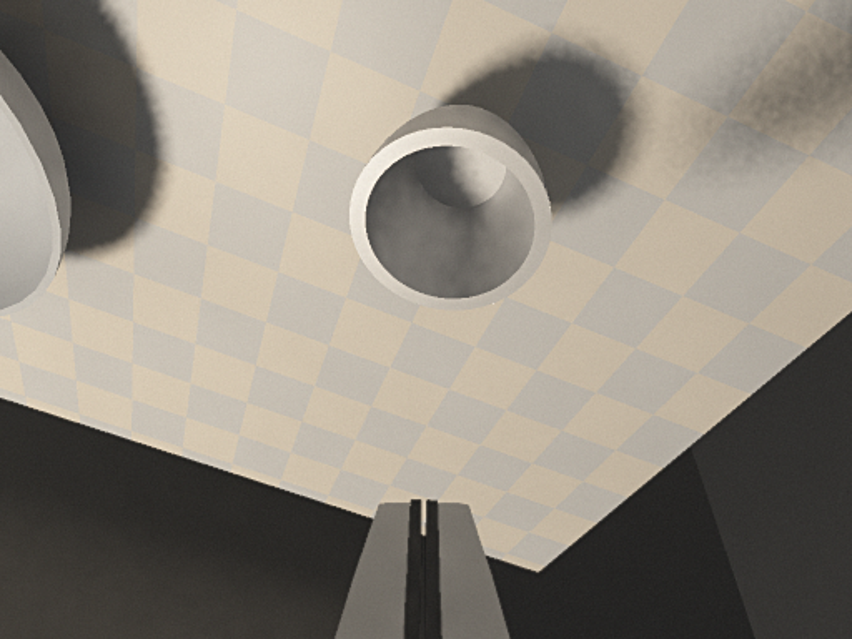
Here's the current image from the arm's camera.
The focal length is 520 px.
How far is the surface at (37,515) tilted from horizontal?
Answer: 90°
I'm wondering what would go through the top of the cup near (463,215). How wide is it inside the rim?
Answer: 4.9 cm
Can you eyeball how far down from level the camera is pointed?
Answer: 51°
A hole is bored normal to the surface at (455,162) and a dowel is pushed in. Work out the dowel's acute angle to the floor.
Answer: 90°
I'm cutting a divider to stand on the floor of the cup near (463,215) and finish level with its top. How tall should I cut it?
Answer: 4.8 cm
